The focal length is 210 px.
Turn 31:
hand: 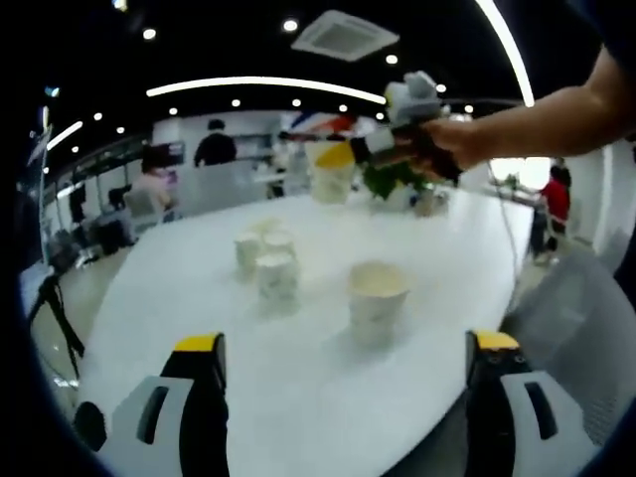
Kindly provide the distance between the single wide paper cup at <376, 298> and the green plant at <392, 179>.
roughly 69.3 cm
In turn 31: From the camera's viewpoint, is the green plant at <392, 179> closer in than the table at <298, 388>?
no
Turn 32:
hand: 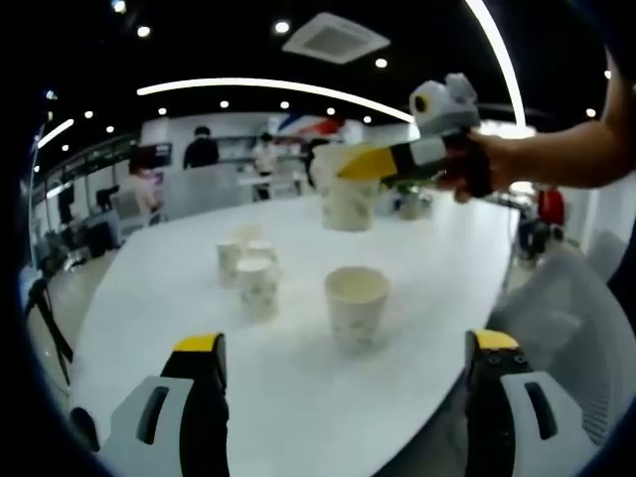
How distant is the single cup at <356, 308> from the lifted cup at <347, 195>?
Straight line: 10.8 cm.
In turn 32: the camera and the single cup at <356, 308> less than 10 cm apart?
no
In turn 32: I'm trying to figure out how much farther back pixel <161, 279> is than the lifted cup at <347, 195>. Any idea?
Around 16.4 cm, I think.
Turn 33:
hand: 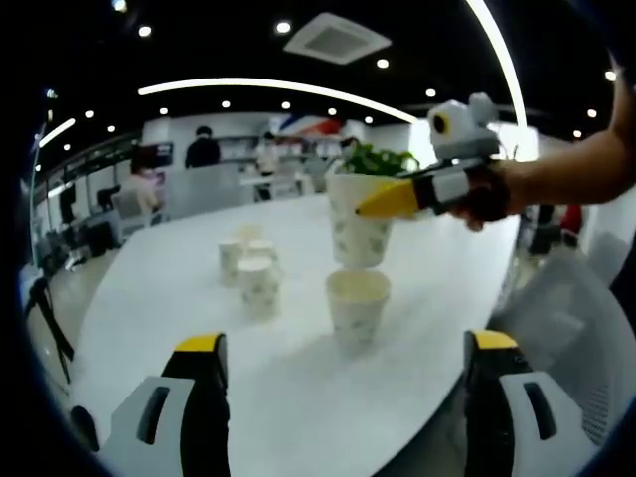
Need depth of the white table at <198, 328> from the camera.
Its depth is about 24.8 cm.
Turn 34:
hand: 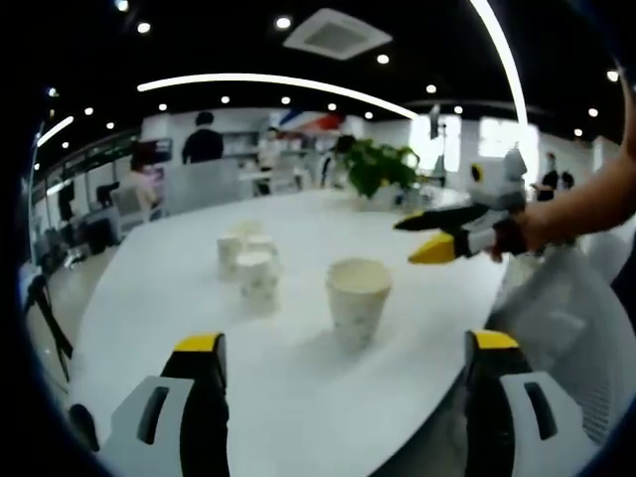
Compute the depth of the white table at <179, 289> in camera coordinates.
Looks like 31.7 cm.
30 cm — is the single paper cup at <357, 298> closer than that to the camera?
yes
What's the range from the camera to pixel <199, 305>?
Estimated at 28.5 cm.
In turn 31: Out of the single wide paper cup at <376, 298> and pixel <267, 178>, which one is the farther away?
The farther one is pixel <267, 178>.
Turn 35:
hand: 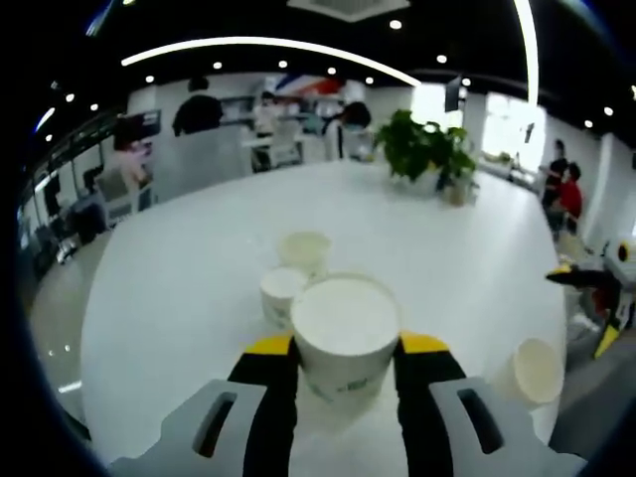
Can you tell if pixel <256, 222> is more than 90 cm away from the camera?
no
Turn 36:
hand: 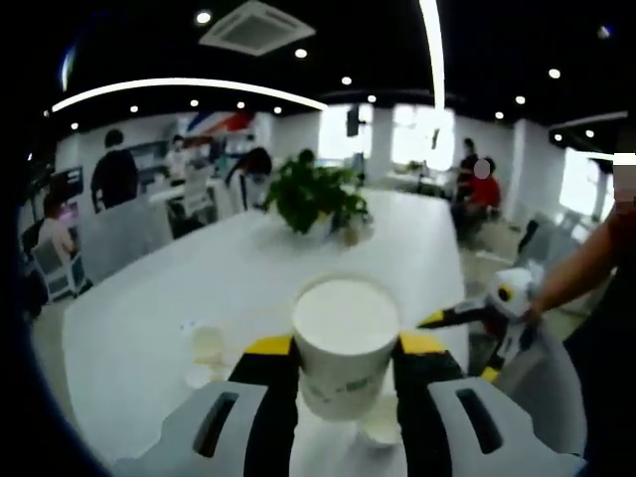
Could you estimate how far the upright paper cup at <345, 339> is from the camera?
8.0 cm.
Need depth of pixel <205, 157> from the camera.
Around 394.8 cm.
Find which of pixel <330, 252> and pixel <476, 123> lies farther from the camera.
The more distant is pixel <476, 123>.
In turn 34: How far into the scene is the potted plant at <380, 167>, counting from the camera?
I'd estimate 76.8 cm.
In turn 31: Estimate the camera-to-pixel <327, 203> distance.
Estimated at 28.7 cm.
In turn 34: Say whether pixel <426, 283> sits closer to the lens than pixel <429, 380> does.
no
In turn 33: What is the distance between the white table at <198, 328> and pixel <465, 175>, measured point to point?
approx 38.0 cm
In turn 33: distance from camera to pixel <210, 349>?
Approximately 7.9 cm.
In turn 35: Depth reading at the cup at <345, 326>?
I'd estimate 8.7 cm.
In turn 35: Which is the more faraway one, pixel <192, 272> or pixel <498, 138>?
Farther: pixel <498, 138>
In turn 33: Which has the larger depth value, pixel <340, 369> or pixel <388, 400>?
That's pixel <340, 369>.
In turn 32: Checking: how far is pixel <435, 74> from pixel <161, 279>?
461.2 cm
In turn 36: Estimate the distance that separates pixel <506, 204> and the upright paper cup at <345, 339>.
I'd say 553.8 cm.
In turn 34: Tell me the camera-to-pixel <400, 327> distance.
The camera is 26.8 cm from pixel <400, 327>.
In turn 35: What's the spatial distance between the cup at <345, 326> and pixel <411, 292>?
About 25.7 cm, straight-line.
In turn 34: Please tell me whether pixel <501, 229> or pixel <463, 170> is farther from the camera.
Probably pixel <463, 170>.
